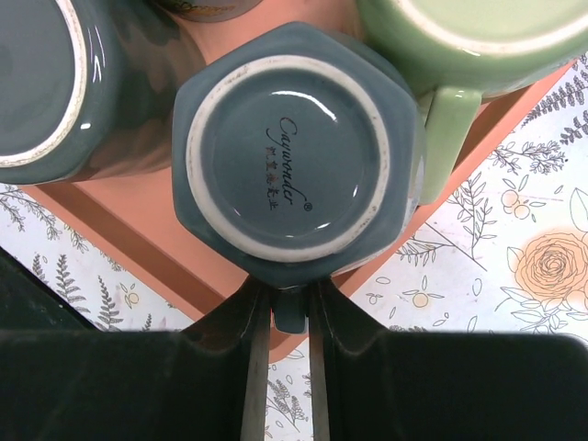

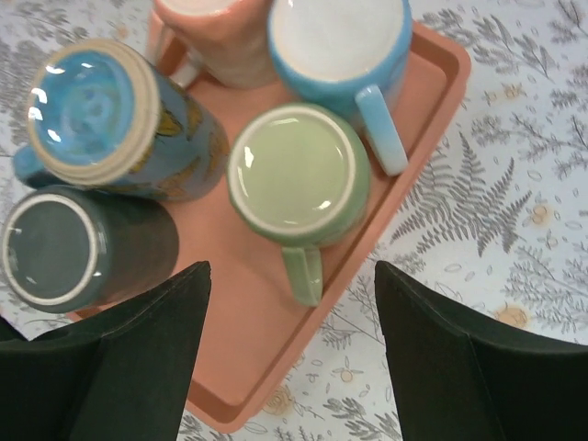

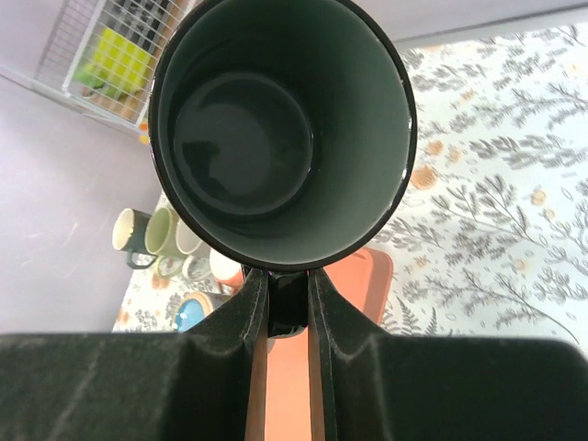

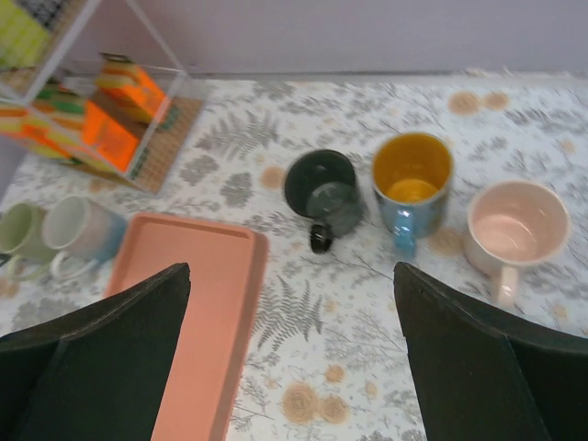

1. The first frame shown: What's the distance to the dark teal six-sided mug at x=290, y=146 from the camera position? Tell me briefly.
Close to 8.3 cm.
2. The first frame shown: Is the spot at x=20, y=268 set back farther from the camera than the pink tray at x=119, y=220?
Yes
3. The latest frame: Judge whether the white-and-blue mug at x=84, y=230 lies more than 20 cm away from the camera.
Yes
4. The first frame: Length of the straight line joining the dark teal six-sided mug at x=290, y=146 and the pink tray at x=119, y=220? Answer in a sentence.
It comes to 17.0 cm.
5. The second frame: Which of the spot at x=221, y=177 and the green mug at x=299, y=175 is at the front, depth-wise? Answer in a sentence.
Pretty sure it's the green mug at x=299, y=175.
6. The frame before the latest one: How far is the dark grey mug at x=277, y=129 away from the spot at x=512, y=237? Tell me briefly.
approx 28.9 cm
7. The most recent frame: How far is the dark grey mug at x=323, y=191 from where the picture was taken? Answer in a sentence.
The camera is 50.5 cm from the dark grey mug at x=323, y=191.
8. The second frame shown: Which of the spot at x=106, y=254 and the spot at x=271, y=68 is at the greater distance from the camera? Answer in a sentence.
The spot at x=271, y=68 is farther.
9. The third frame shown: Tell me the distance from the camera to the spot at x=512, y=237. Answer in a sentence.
It's 35.0 cm away.
